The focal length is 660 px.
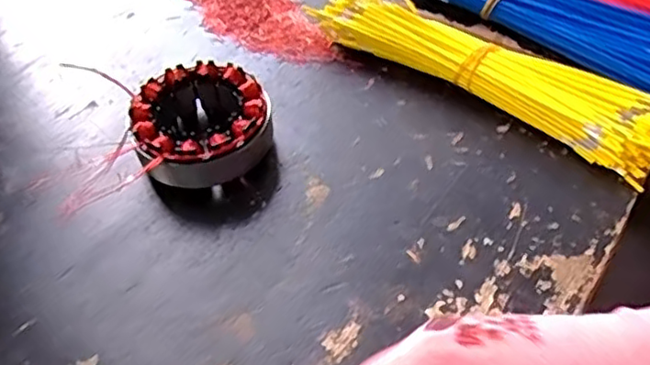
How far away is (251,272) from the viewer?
1.210 feet

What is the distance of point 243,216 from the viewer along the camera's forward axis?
0.397 metres

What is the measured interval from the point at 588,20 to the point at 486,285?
0.767ft

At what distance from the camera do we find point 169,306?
35.9 centimetres

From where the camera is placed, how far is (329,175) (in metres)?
0.415

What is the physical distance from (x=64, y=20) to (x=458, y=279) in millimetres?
378

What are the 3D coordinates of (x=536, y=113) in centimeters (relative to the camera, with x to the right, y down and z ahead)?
(13.5, -4.4, 42.1)

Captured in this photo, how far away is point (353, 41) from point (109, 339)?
266 millimetres

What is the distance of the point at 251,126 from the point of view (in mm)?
399

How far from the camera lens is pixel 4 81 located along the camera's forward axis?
1.610 feet

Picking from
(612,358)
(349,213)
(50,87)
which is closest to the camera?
(612,358)

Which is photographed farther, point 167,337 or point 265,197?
point 265,197

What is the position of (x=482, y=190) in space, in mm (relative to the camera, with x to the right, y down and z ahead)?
(96, 5, 402)

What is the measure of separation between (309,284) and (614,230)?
0.578 feet

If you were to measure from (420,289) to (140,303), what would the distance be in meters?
0.153

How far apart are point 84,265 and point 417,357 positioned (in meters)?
0.230

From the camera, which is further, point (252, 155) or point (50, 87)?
point (50, 87)

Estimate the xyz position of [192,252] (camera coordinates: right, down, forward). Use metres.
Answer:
(-0.077, 0.041, 0.382)

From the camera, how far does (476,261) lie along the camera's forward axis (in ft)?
1.202

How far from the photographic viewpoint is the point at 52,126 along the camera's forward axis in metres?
0.460

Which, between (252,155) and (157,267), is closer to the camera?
(157,267)

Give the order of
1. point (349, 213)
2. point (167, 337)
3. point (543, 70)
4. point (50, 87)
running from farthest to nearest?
point (50, 87) > point (543, 70) > point (349, 213) > point (167, 337)

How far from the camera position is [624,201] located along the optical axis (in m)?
0.389
